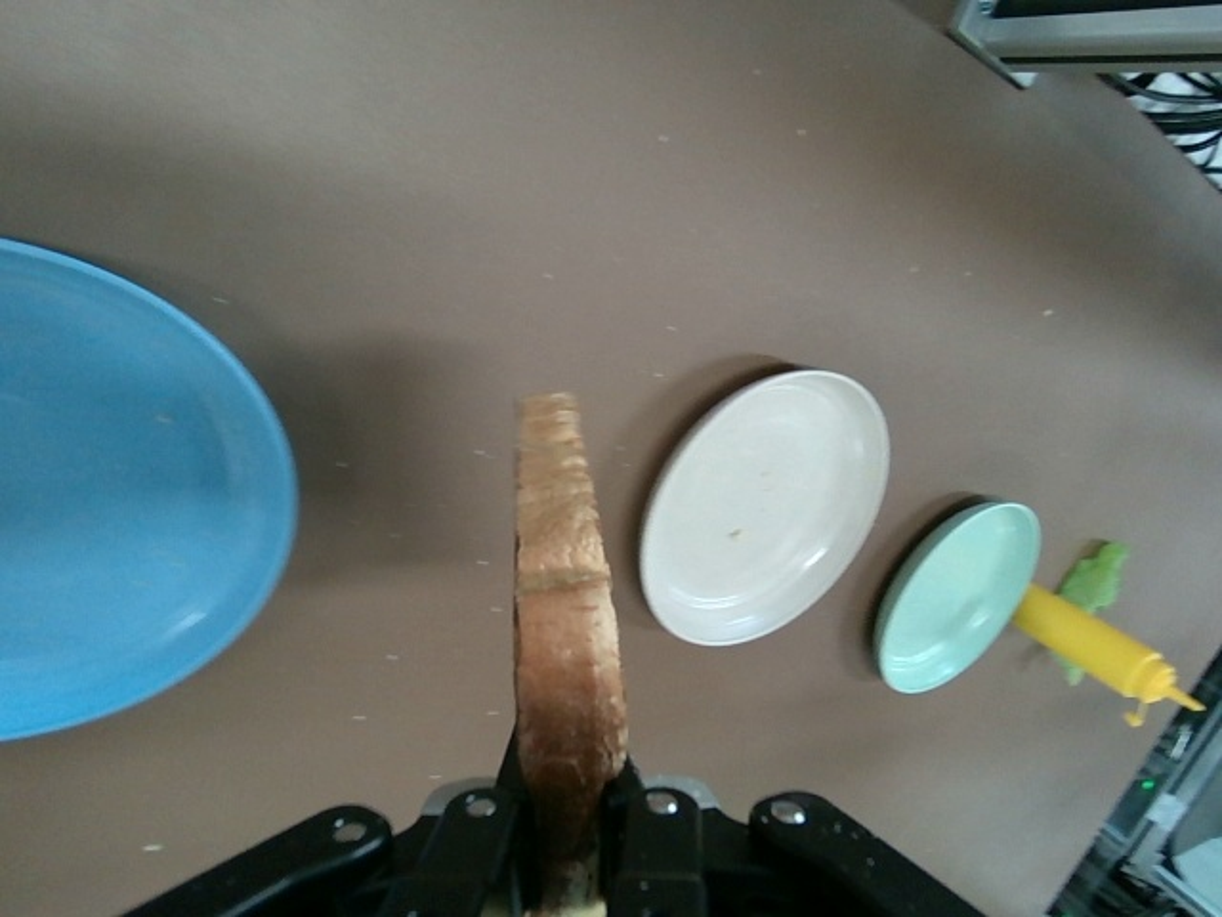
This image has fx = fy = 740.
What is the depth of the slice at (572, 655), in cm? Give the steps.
True size ≈ 1.7 cm
Opposite edges: (514, 655), (619, 655)
Size in pixels = 619 - 514 = 105 px
Distance from the camera = focal length · true size / size in pixels = 740 · 1.7 / 105 = 12.0 cm
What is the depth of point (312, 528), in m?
0.347
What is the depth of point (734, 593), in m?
0.511
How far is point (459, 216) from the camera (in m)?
0.321
